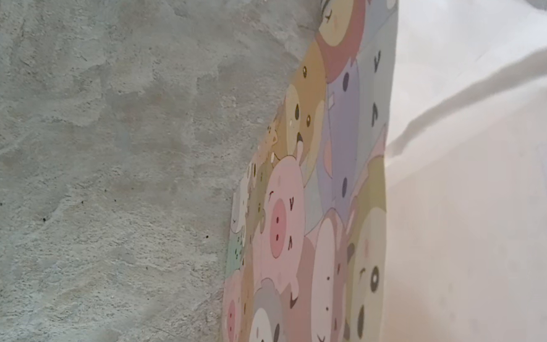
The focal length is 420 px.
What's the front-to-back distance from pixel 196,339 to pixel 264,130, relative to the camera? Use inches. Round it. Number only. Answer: 3
